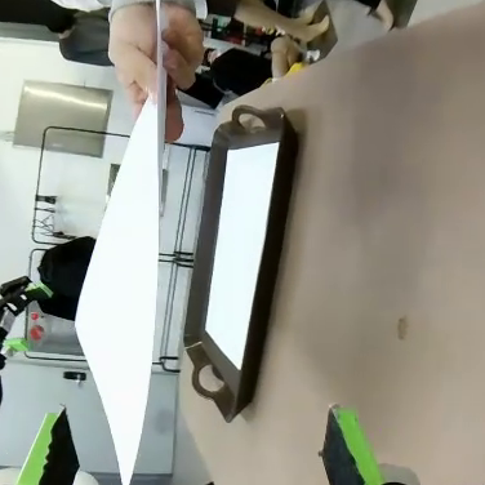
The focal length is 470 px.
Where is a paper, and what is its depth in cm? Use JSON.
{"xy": [249, 165], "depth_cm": 63.8}
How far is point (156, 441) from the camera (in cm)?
486.8
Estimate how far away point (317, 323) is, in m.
0.434
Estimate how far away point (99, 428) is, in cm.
460.6
